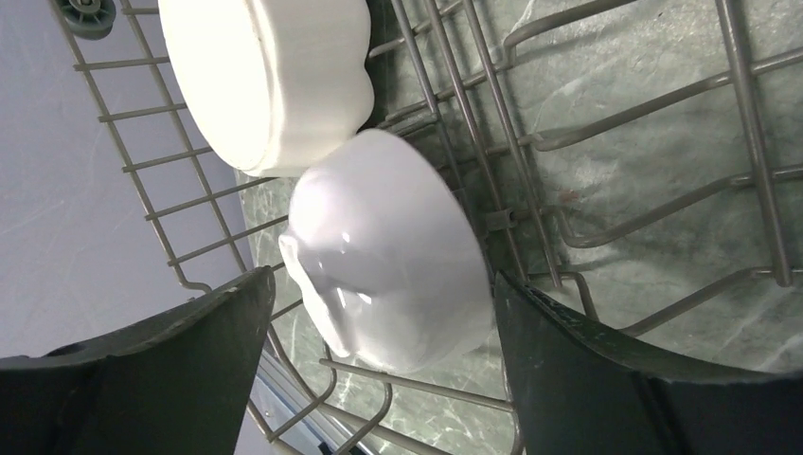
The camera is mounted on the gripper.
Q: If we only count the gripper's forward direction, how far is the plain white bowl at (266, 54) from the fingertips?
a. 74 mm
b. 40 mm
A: a. 74 mm
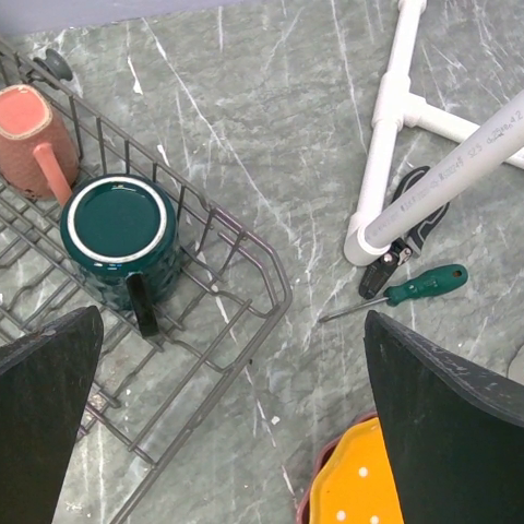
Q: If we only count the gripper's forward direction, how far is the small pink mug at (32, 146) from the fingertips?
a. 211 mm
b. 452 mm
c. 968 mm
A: a. 211 mm
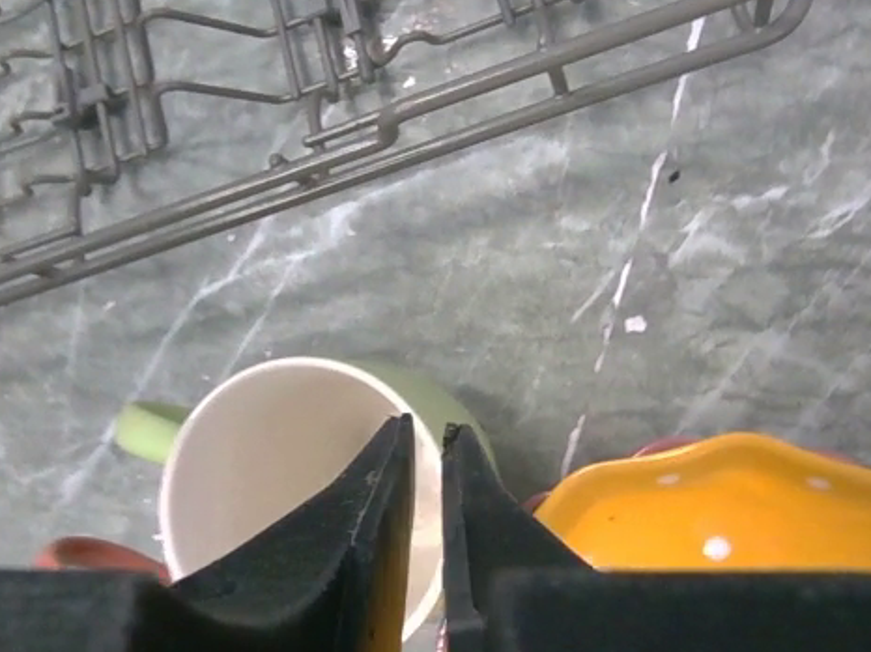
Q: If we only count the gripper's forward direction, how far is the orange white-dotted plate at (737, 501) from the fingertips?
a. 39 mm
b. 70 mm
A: a. 39 mm
